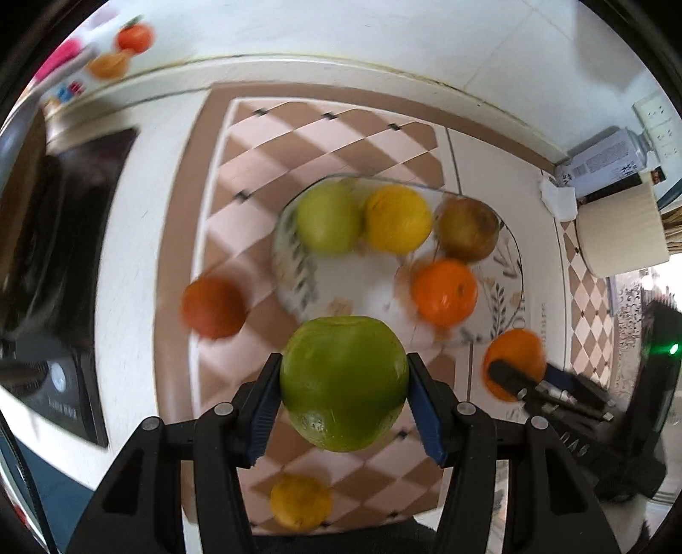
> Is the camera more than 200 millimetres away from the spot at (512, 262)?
Yes.
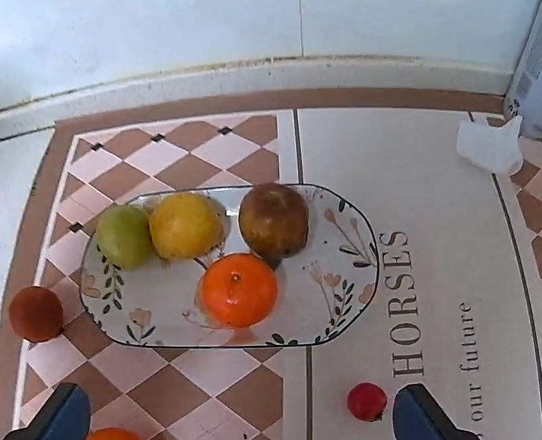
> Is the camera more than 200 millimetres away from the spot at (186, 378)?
Yes.
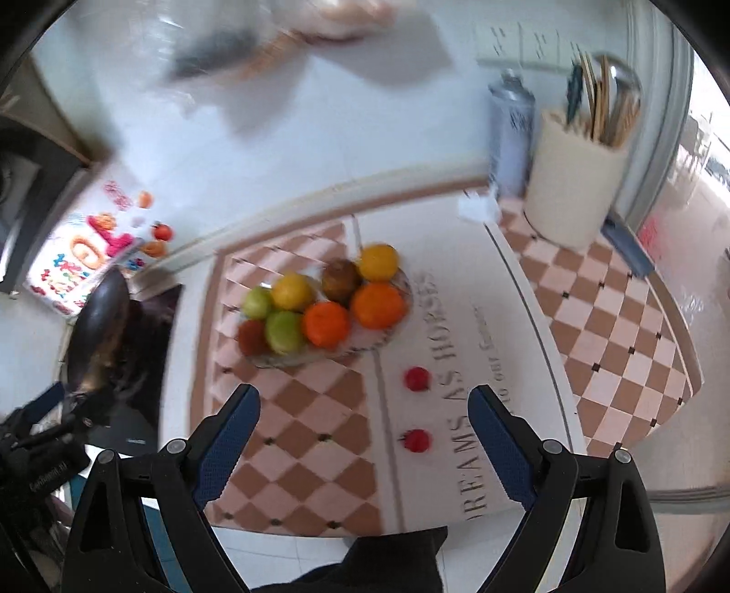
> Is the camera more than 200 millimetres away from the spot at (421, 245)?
Yes.
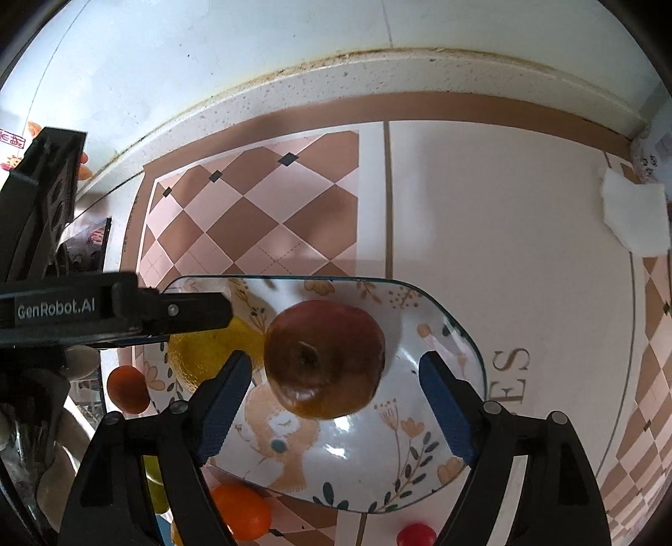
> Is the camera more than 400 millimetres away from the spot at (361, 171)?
No.
